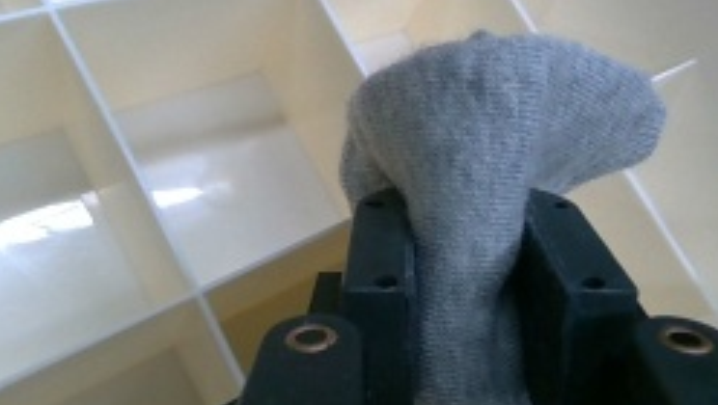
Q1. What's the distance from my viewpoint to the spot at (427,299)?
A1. 9 centimeters

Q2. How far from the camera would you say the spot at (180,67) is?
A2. 17 centimeters

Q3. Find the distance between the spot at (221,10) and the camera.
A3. 15 centimeters

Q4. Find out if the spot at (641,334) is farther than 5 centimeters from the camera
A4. yes

